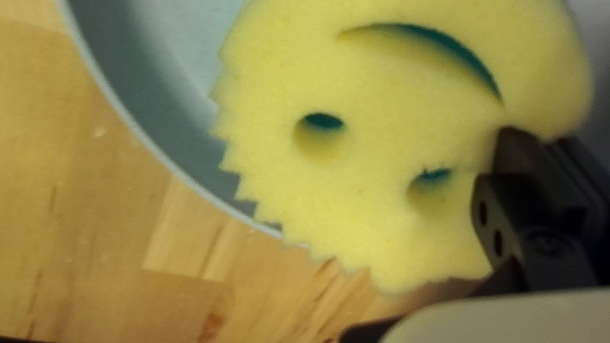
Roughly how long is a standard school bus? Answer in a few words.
About 10 to 14 metres
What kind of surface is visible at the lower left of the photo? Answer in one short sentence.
It is a light brown wooden surface.
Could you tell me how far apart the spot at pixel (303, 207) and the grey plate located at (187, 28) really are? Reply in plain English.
The distance separating the spot at pixel (303, 207) and the grey plate located at (187, 28) is roughly 6.5 cm.
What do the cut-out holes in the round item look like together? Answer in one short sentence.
They look like a smiley face, with two round eyes and a curved mouth.
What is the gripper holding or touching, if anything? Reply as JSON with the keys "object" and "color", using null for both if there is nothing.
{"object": "smiley face sponge", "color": "yellow"}
